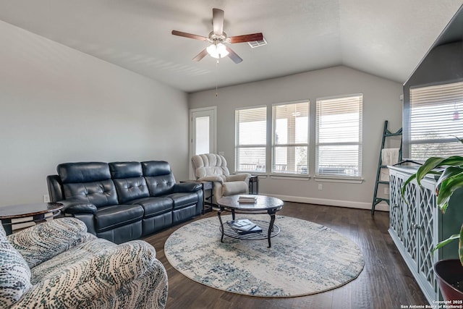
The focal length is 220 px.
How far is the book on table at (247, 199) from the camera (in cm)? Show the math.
Endpoints: (238, 199), (256, 199)
Real span ≈ 23.7 cm
Apparent span = 256 − 238 = 18 px
Depth = focal length × real span ÷ apparent span = 220 × 23.7 ÷ 18 = 289.7 cm
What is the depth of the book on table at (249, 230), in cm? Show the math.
Endpoints: (238, 232), (262, 229)
Real span ≈ 27.8 cm
Apparent span = √((262 − 238)² + (232 − 229)²) = 24 px
Depth = focal length × real span ÷ apparent span = 220 × 27.8 ÷ 24 = 254.8 cm
